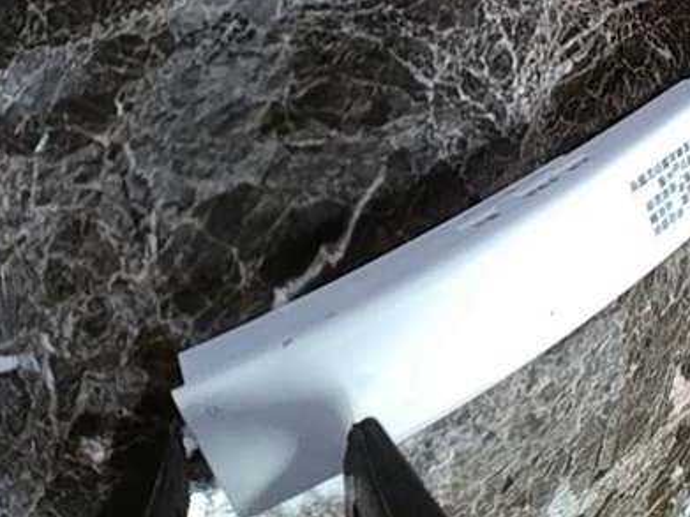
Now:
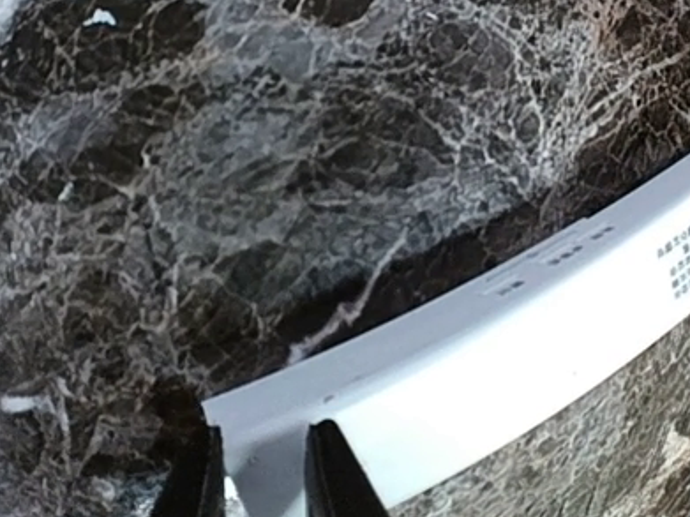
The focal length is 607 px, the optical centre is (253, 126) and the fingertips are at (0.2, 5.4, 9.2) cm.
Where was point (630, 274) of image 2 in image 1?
[605, 204]
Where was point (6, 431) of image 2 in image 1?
out of view
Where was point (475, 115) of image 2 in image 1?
[446, 53]
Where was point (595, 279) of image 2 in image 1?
[570, 210]
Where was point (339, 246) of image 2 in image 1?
[317, 186]
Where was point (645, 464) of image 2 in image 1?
[653, 411]
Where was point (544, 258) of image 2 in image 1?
[521, 191]
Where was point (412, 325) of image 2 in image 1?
[389, 263]
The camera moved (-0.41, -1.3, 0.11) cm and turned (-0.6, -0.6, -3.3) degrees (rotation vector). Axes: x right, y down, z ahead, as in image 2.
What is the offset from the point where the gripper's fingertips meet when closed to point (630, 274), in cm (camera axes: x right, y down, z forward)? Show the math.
In image 1: (605, 204)
Lens distortion: too large to triangulate
Depth by eye ≈ 10.8 cm
Right of the camera ≈ 7.9 cm
Down from the camera ≈ 3.1 cm
From the fingertips = (right, down, depth) - fingertips = (7.9, 3.1, 10.8) - (0.2, 5.4, 9.2) = (7.7, -2.3, 1.6) cm
Between the fingers? no
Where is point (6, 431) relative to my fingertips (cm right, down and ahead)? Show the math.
In image 1: out of view, so can't triangulate
Depth by eye ≈ 10.9 cm
Right of the camera ≈ -5.2 cm
Down from the camera ≈ 6.4 cm
From the fingertips = (right, down, depth) - fingertips = (-5.2, 6.4, 10.9) - (0.2, 5.4, 9.2) = (-5.4, 1.0, 1.7) cm
Between the fingers? no
